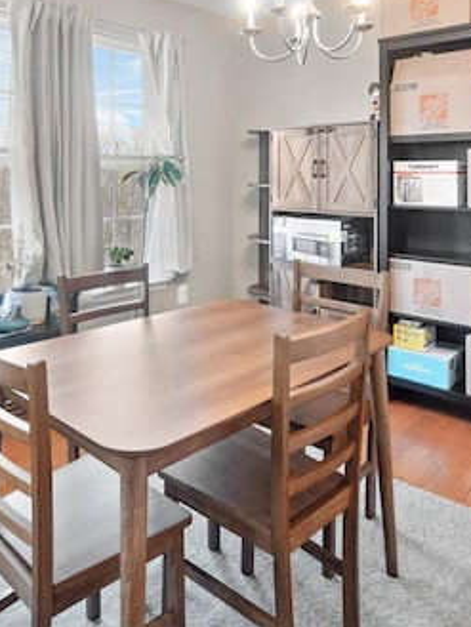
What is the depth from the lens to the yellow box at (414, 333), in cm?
328.1
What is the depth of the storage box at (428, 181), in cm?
319.7
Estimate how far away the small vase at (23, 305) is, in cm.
303.9
